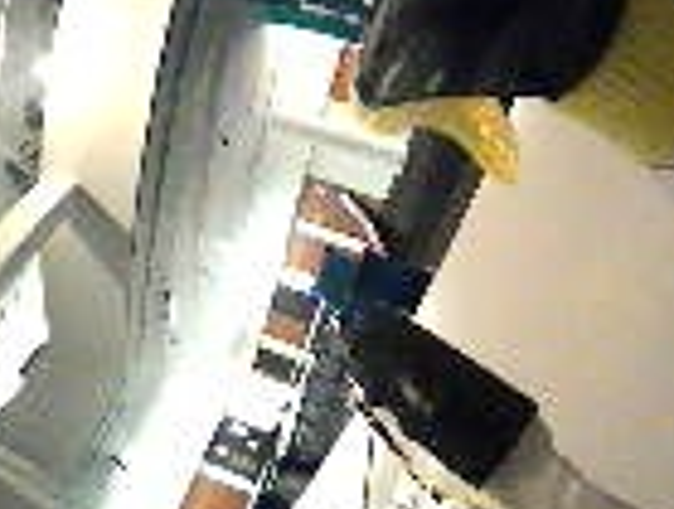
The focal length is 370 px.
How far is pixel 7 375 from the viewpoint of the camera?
3.61 m

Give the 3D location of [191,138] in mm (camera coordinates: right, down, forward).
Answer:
(-1573, -1325, 3848)

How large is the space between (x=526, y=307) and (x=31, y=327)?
571.5 centimetres

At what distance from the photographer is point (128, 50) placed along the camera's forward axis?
291.5 cm

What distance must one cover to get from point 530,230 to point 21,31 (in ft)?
16.34

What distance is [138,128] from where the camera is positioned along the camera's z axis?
121.38 inches

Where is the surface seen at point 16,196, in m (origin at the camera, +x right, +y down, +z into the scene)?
(-3.812, -0.814, 3.472)

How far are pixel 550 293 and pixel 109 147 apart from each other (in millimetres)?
3844

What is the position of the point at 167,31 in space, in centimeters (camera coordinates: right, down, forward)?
(-144.6, -205.8, 285.6)

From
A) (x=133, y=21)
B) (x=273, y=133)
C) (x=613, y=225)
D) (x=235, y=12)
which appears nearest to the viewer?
(x=613, y=225)

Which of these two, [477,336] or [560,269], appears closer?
[560,269]

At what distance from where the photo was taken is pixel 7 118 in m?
3.05

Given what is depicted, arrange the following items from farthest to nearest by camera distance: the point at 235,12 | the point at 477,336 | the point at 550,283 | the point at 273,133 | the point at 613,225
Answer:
the point at 273,133 > the point at 235,12 > the point at 477,336 > the point at 550,283 > the point at 613,225

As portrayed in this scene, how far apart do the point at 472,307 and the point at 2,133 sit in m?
4.87

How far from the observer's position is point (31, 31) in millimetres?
2923

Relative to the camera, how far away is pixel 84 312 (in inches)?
137.73

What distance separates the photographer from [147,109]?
3030 millimetres

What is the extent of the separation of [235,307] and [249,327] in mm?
406

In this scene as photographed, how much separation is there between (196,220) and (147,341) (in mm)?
1675

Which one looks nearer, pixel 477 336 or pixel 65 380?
pixel 477 336

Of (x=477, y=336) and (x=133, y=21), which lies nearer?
(x=477, y=336)

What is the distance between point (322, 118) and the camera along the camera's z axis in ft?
18.41

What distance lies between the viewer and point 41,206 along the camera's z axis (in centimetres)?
297.6
